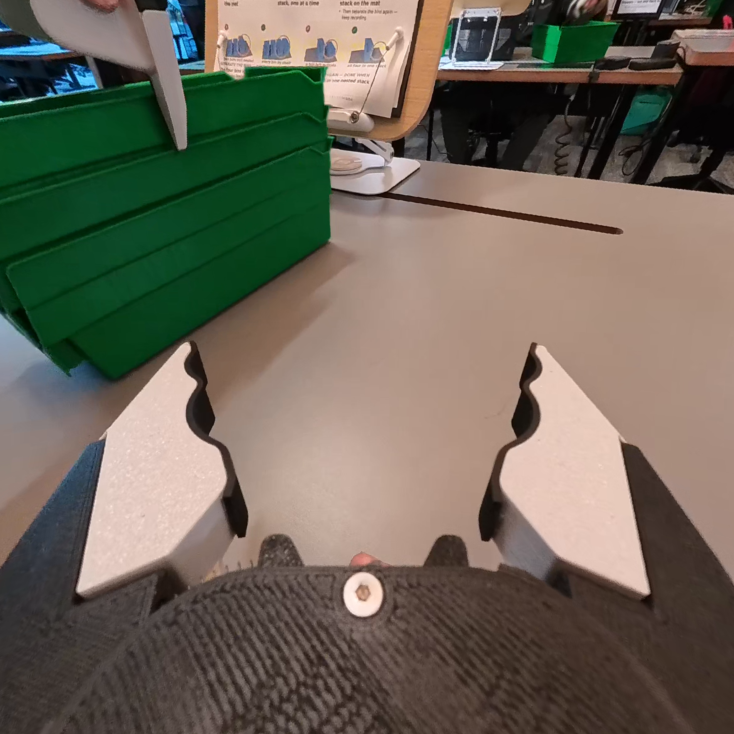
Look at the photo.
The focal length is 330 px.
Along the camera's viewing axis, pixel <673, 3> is 2098 millimeters out.
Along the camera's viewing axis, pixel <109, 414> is 238 millimeters out.
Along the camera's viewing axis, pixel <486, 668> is 44 millimeters out.
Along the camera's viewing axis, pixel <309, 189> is 328 millimeters out.
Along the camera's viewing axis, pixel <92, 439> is 224 millimeters out.
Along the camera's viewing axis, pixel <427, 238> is 399 millimeters out.
